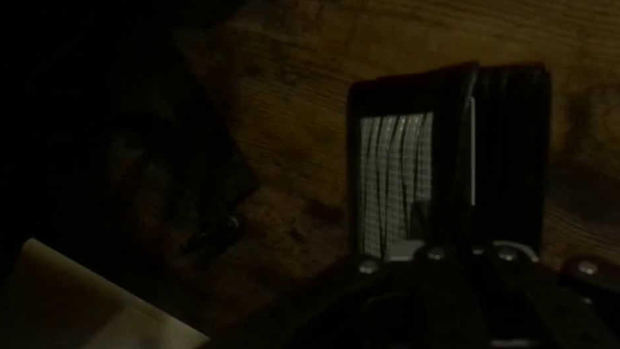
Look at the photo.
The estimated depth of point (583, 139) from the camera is 196mm.
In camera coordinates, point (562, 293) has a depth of 99mm.
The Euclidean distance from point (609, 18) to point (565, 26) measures 16mm.
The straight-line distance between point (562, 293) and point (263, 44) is 202mm.
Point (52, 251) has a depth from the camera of 371mm.
